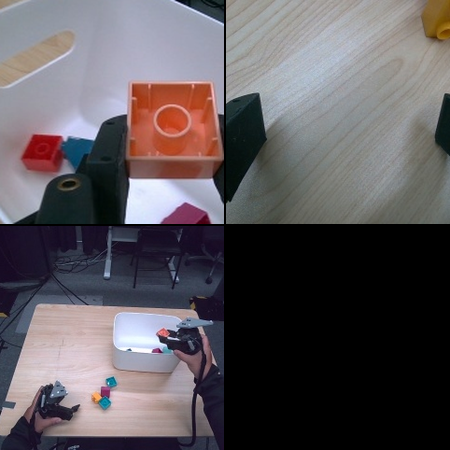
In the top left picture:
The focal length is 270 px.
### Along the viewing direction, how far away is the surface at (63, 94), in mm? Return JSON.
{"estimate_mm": 295}

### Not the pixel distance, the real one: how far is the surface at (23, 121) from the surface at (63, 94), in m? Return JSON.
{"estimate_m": 0.048}

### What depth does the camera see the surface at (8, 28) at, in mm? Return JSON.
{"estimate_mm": 215}

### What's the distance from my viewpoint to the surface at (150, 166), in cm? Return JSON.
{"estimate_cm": 8.7}

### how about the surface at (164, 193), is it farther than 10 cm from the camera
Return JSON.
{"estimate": true}

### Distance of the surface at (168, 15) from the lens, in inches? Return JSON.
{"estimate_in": 8.9}

